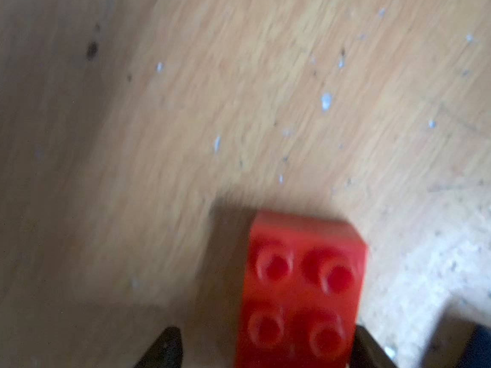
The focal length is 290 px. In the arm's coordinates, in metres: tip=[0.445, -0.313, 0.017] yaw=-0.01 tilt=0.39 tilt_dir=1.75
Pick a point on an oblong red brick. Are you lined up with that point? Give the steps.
Oblong red brick: at (296, 316)
Spot straight below the gripper: (258, 339)
Gap right in the picture ≈ 0.012 m
Gap up in the picture ≈ 0.016 m
Picture right, in the arm's axes = (cos(yaw), sin(yaw)) = (cos(-0.01), sin(-0.01)) = (1.000, -0.010)
Picture up, in the arm's axes = (-sin(yaw), cos(yaw)) = (0.010, 1.000)
Move = gap right × picture right + gap up × picture up = 0.012 × (1.000, -0.010) + 0.016 × (0.010, 1.000) = (0.012, 0.016) m
New position = tip + move = (0.445, -0.313) + (0.012, 0.016) = (0.457, -0.297) m
Length of the move = √(0.012² + 0.016²) = 0.02000 m
Lined up (within 0.02 m)? 0.02000 ≥ 0.02, so no
